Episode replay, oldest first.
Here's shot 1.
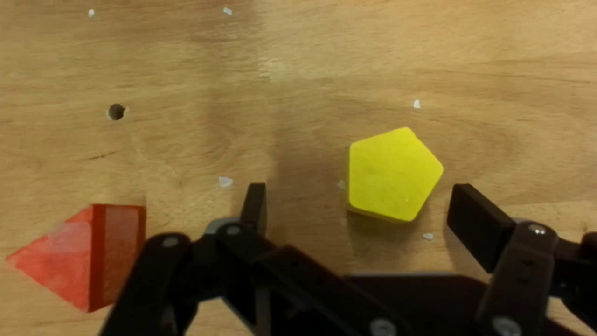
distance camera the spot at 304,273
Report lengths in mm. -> 87 mm
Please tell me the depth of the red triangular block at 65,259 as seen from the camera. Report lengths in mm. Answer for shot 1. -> 147 mm
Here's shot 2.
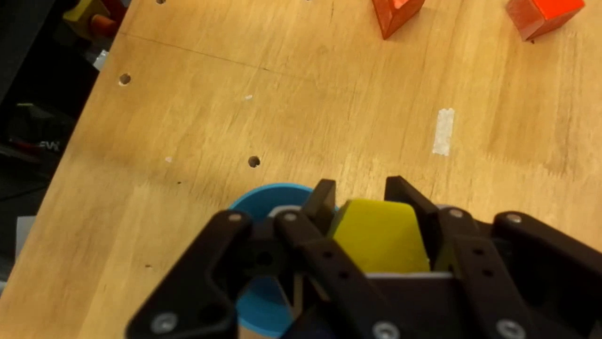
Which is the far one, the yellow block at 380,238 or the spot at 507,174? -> the spot at 507,174
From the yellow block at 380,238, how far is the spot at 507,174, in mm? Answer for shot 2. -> 199 mm
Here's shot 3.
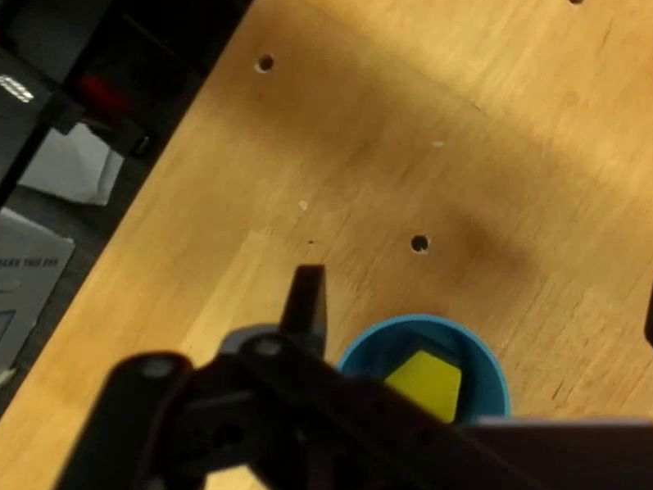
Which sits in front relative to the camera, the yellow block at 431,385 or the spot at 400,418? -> the spot at 400,418
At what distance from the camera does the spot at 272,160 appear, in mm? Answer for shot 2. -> 279 mm
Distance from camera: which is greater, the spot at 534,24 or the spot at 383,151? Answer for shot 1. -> the spot at 534,24
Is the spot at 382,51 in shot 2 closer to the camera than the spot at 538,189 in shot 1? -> no
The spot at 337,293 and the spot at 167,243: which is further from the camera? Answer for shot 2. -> the spot at 167,243
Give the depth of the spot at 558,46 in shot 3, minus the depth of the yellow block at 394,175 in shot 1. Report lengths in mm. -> 179 mm
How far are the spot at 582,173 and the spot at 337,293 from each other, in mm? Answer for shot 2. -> 293 mm
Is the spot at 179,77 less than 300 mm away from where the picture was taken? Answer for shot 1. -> yes
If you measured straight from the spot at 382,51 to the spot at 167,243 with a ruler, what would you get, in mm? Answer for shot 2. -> 238 mm
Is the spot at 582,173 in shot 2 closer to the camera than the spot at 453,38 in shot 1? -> no
